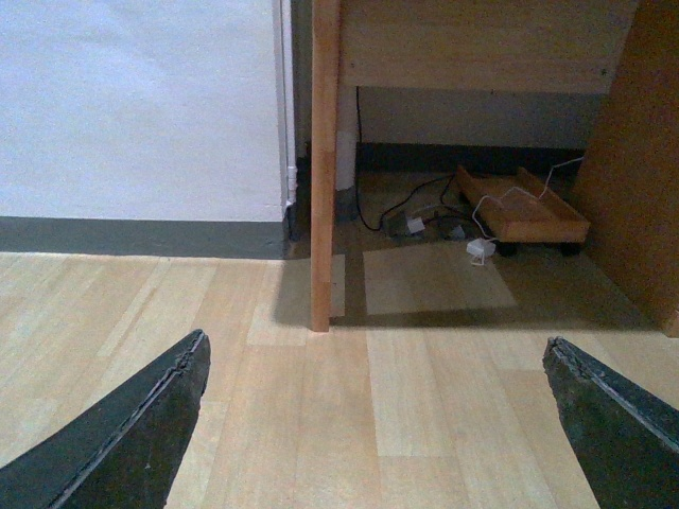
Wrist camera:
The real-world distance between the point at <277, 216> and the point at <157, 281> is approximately 13.0 inches.
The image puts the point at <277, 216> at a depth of 41.9 inches.
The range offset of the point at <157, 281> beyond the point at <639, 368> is 8.0 inches.
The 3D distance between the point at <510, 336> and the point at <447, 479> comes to 15.2 inches.
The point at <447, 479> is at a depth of 24.2 inches.
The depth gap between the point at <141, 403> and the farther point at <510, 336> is 32.5 inches.
